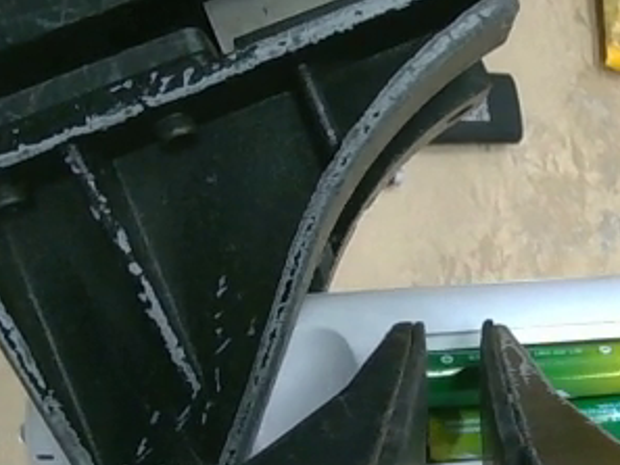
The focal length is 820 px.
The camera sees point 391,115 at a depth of 0.137 meters.
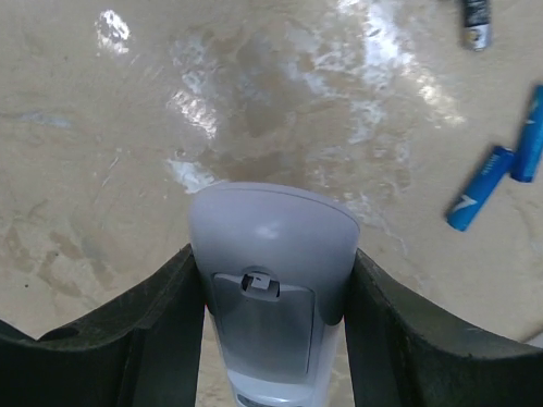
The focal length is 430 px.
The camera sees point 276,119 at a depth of 0.191 meters.
